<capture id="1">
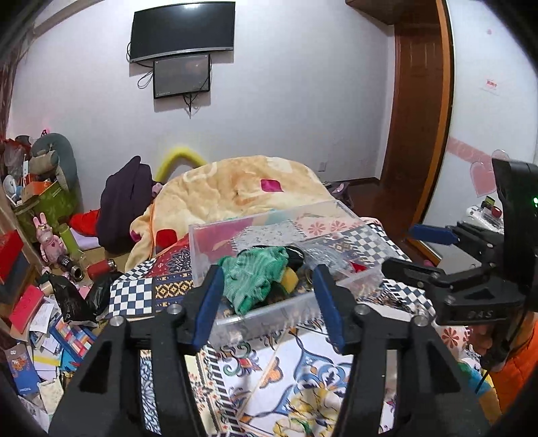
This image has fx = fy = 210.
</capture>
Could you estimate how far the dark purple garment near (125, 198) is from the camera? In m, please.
0.67 metres
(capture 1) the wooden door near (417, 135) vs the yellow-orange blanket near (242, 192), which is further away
the wooden door
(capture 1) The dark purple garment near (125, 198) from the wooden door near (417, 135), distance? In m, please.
2.37 metres
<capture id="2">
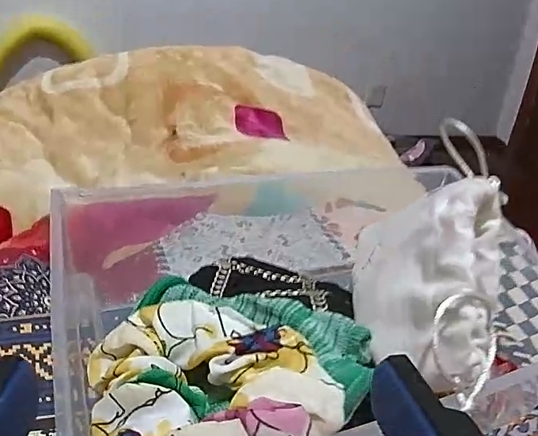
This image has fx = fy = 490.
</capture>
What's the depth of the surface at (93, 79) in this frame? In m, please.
0.74 metres
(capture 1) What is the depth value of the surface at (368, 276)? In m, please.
0.23 metres
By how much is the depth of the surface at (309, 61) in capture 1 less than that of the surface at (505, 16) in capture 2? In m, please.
0.61 metres
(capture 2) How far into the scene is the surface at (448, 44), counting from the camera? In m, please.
1.94 metres
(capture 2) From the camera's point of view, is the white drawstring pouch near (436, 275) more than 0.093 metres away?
yes
